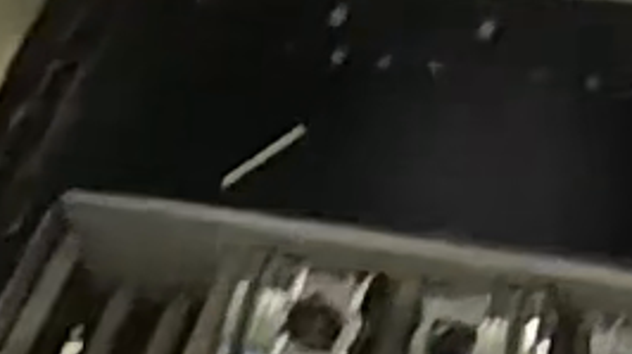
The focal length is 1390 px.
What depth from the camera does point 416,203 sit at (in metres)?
0.782

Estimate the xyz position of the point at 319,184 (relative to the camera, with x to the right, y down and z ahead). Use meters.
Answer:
(0.002, 0.004, 0.790)

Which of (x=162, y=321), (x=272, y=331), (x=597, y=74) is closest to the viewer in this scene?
(x=272, y=331)

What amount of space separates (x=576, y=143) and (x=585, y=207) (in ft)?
0.119

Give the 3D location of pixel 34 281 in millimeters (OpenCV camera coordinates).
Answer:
(-127, 47, 626)

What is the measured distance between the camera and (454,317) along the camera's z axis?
0.542 meters

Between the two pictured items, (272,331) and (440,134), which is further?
(440,134)

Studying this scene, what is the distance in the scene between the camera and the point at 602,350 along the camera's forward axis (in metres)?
0.517

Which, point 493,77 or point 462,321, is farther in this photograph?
point 493,77

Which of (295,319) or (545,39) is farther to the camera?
(545,39)

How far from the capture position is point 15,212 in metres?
0.694

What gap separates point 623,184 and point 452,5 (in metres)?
0.133

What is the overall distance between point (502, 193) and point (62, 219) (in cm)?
25.3

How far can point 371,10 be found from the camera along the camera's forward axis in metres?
0.760

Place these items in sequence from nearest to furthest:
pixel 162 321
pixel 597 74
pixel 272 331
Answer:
pixel 272 331 → pixel 162 321 → pixel 597 74

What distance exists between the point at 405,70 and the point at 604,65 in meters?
0.108

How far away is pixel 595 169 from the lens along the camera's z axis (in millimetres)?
753

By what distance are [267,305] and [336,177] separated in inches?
9.69

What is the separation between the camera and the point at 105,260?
64.8 cm

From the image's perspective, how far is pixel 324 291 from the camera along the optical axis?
1.820ft

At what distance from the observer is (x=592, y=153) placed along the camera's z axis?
75.0 cm

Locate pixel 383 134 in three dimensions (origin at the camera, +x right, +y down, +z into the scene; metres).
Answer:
(0.038, -0.024, 0.778)
